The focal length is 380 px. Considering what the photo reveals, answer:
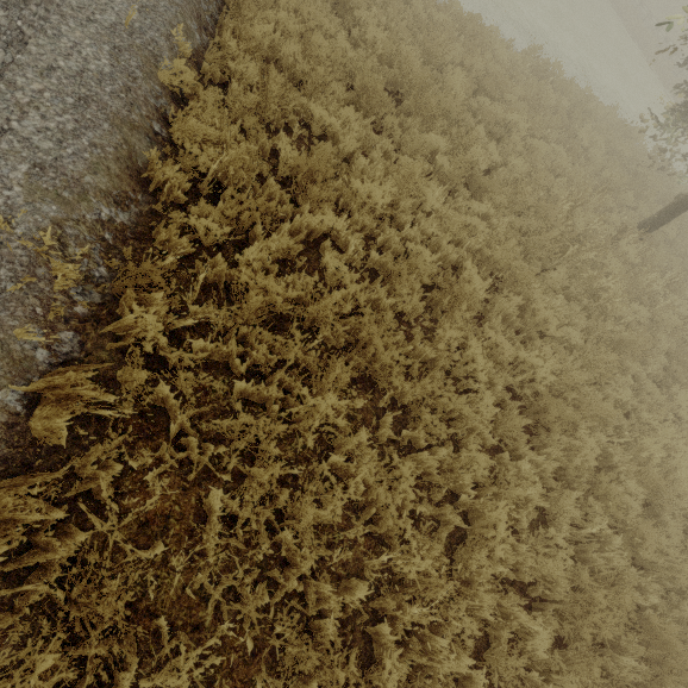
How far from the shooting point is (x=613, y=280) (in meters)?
7.50

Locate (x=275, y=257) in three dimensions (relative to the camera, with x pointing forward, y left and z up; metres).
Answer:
(4.49, 0.81, 1.03)

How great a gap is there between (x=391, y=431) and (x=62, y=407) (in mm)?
2996

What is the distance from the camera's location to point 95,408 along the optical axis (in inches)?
124

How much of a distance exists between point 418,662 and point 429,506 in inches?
53.0

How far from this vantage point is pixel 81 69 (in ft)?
12.6

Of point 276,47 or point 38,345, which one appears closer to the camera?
point 38,345

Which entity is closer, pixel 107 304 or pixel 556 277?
pixel 107 304

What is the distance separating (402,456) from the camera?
445 cm

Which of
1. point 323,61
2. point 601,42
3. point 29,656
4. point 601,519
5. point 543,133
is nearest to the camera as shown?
point 29,656

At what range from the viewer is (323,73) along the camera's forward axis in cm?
584

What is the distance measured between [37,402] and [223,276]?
1949 mm

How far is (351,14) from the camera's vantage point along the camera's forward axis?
7.80 metres

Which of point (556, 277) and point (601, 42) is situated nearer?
point (556, 277)

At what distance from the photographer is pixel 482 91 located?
30.9ft

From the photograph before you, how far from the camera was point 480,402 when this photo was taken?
16.0 ft

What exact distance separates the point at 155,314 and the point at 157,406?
835mm

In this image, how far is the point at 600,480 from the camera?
203 inches

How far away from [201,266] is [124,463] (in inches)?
77.8

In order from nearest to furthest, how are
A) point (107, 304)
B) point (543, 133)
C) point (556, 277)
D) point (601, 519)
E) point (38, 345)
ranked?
point (38, 345) < point (107, 304) < point (601, 519) < point (556, 277) < point (543, 133)

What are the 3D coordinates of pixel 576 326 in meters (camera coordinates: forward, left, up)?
(6.90, -4.21, 0.32)

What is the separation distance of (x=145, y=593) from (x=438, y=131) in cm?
810

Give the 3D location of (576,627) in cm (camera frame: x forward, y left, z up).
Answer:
(421, -251, -306)
